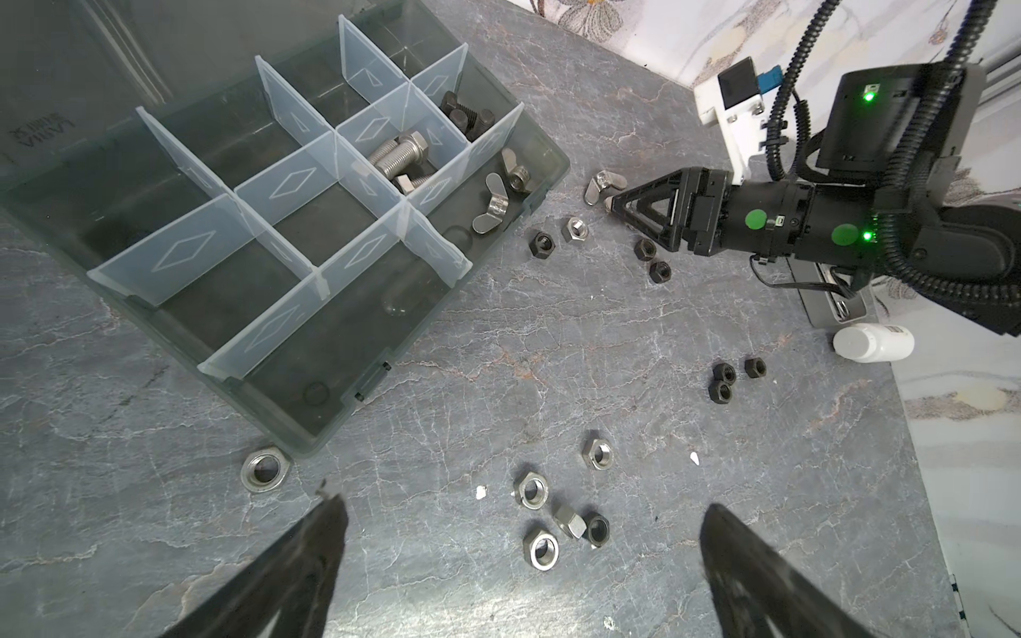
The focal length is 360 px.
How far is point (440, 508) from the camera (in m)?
0.256
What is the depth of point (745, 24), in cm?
48.4
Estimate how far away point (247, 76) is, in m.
0.236
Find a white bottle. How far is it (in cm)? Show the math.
Pixel: (872, 342)
Edge pixels: (873, 323), (873, 362)
Span in the image = 362 - 323 = 39 px
Actual span ≈ 4.8 cm
Depth = focal length × actual span / span in the image = 360 × 4.8 / 39 = 44.3 cm
